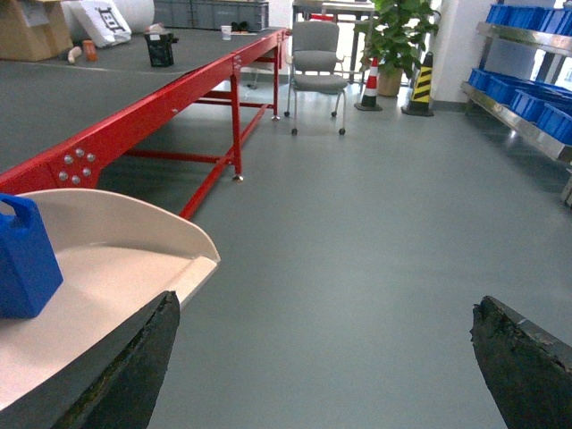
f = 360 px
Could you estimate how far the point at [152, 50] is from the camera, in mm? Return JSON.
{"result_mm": 1522}
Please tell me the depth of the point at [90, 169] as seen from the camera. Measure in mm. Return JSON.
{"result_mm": 890}
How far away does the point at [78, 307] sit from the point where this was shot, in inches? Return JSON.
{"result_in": 11.4}
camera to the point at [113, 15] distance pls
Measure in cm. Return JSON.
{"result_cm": 202.6}
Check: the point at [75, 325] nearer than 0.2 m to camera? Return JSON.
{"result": false}
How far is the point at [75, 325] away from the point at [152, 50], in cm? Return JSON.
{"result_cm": 155.0}
